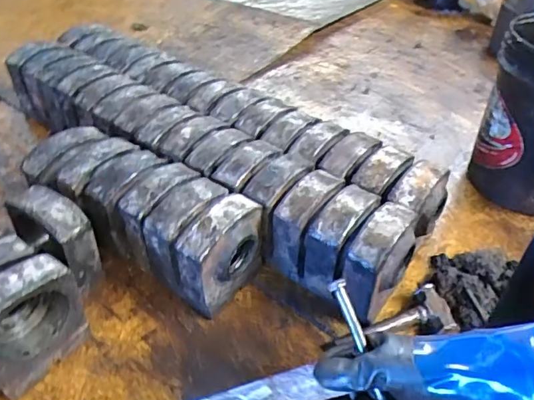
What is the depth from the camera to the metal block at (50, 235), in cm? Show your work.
Opposite edges: (16, 195), (102, 274)
Real size across the view ≈ 21.9 cm
Apparent size = √((102 − 16)² + (274 − 195)²) = 117 px
Focal length ≈ 470 px
Distance = focal length × real size ÷ apparent size = 470 × 21.9 ÷ 117 = 88.0 cm
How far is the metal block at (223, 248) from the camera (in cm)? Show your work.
Opposite edges: (261, 210), (180, 292)
Real size across the view ≈ 21.1 cm
Apparent size = √((261 − 180)² + (292 − 210)²) = 115 px
Distance = focal length × real size ÷ apparent size = 470 × 21.1 ÷ 115 = 86.2 cm
